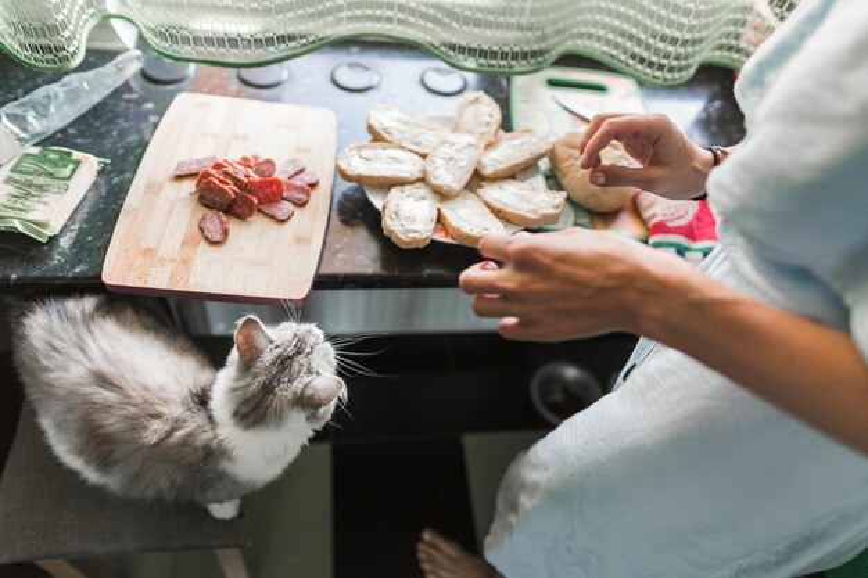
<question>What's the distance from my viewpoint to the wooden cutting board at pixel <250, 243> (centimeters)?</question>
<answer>Somewhere near 86.4 centimeters.</answer>
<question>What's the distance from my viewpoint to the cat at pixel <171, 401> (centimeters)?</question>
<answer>Somewhere near 86.2 centimeters.</answer>
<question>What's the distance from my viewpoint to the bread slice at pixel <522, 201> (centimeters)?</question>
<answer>Somewhere near 91.0 centimeters.</answer>
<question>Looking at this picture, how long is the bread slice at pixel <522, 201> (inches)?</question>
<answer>4.0 inches.</answer>
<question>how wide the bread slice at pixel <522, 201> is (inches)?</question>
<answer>The bread slice at pixel <522, 201>: about 1.9 inches.</answer>
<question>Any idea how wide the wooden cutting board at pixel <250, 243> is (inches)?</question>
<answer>Probably around 9.6 inches.</answer>
